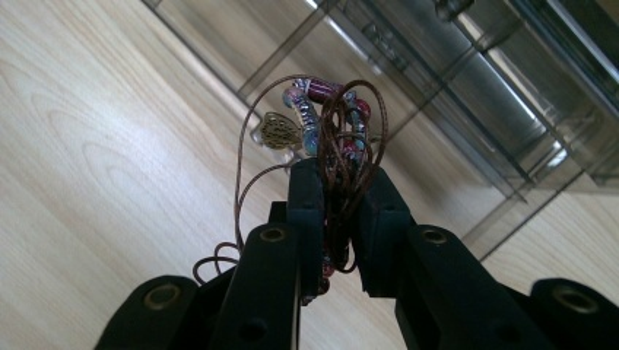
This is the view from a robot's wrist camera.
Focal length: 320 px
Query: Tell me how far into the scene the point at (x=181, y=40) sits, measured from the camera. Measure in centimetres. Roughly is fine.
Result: 20 centimetres.
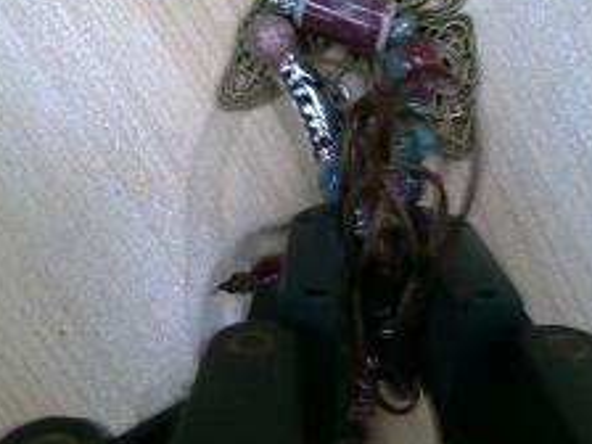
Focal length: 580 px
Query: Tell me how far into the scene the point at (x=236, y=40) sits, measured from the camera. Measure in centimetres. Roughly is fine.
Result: 10 centimetres.
